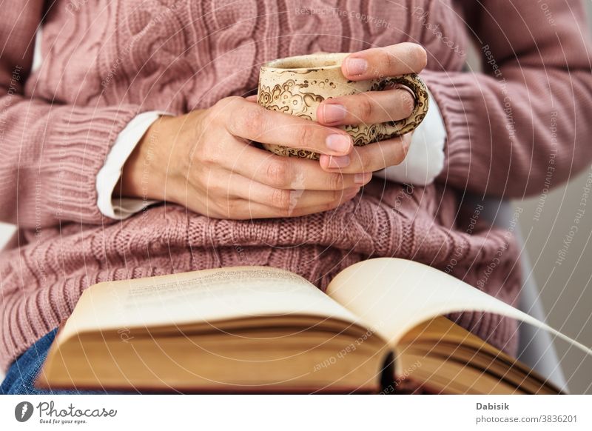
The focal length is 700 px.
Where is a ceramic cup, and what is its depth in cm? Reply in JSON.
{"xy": [329, 84], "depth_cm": 42.6}
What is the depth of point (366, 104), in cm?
42.9
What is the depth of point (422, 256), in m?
0.53
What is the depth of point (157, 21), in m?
0.53
